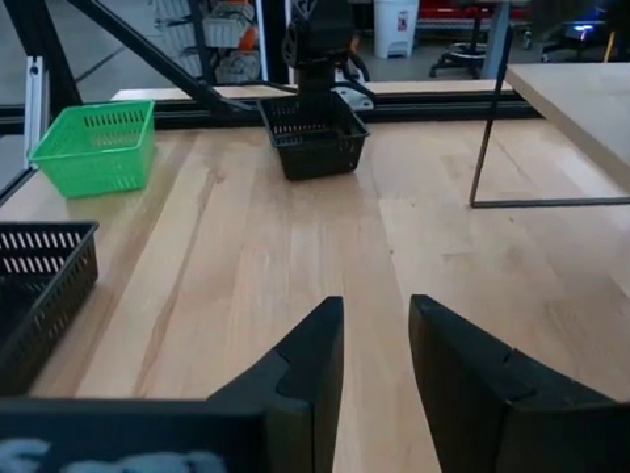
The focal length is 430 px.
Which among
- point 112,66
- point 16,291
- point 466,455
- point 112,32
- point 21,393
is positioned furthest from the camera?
point 112,66

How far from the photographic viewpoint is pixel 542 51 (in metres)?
3.125

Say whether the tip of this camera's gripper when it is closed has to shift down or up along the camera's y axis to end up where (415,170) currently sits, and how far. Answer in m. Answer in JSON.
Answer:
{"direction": "up", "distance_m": 0.100}

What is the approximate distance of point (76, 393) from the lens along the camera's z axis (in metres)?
0.289

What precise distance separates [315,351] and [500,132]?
608mm

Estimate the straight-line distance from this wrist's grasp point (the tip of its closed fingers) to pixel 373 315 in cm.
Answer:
23.1

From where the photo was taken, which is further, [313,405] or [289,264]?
[289,264]

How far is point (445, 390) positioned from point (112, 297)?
1.124 feet

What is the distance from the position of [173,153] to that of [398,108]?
0.326 meters

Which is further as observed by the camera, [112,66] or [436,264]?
[112,66]

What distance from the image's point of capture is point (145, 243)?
1.370 feet

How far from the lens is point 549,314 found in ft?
1.071

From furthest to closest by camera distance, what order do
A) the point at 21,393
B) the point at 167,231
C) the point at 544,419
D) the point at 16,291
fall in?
the point at 167,231
the point at 16,291
the point at 21,393
the point at 544,419

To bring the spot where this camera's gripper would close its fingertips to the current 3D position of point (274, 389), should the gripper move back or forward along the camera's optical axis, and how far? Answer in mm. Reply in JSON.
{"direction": "back", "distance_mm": 48}

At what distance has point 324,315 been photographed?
0.295 ft

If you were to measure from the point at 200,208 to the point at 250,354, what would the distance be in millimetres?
208

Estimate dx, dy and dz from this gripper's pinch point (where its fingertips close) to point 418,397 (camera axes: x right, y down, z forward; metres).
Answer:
(0.052, 0.087, 0.167)

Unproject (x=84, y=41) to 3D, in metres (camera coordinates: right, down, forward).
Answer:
(-1.716, -1.452, 3.226)

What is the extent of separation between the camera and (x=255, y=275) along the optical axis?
0.376 metres

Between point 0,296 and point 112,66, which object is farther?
point 112,66

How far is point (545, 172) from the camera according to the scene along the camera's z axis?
50.0cm

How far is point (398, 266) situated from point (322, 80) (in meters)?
0.330

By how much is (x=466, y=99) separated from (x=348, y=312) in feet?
1.517

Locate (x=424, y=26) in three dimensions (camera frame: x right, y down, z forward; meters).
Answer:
(0.936, -1.786, 3.577)

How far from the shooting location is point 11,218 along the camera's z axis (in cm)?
46.1

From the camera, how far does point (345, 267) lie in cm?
38.1

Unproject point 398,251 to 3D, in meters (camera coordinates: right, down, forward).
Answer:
(0.078, 0.014, 0.395)
